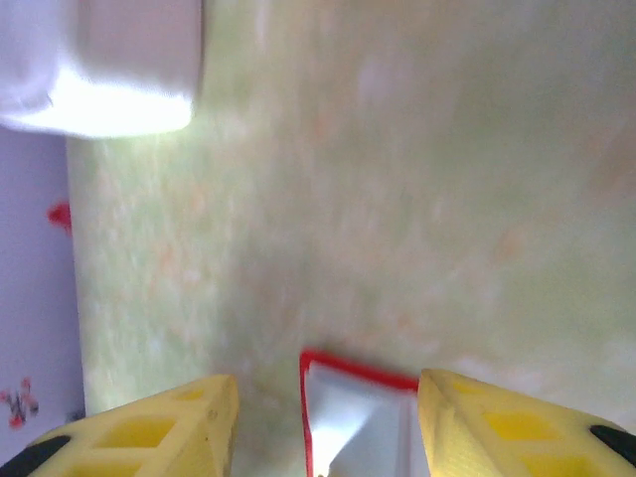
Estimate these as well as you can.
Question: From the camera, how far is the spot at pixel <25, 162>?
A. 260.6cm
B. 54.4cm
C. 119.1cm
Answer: B

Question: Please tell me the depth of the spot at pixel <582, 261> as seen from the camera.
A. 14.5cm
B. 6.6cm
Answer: A

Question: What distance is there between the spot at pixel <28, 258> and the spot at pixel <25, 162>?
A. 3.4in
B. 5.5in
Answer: B

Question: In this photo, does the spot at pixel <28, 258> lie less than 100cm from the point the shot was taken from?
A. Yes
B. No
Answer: A

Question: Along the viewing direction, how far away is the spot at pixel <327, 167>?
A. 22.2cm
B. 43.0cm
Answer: A

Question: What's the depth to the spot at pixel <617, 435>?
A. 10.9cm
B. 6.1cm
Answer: B

